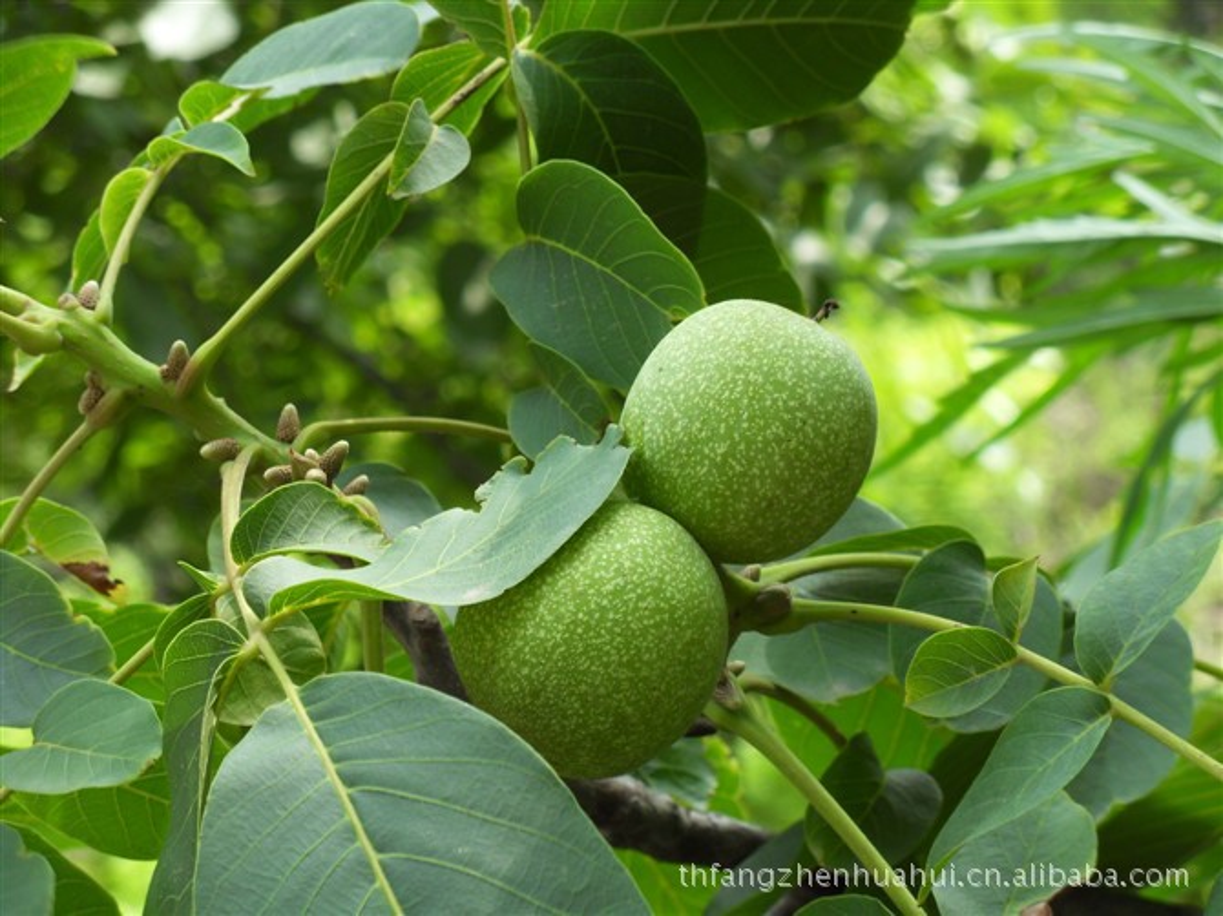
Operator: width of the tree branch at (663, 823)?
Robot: The physical width of the tree branch at (663, 823) comes out to 12 mm.
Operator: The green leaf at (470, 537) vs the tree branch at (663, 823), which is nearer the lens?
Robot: Of the tree branch at (663, 823) and the green leaf at (470, 537), the one nearer the lens is the green leaf.
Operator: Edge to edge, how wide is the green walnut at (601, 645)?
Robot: Width-wise, the green walnut at (601, 645) comes in at 42 mm.
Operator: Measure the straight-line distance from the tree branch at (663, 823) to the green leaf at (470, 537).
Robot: Taking depth into account, the tree branch at (663, 823) and the green leaf at (470, 537) are 111 mm apart.
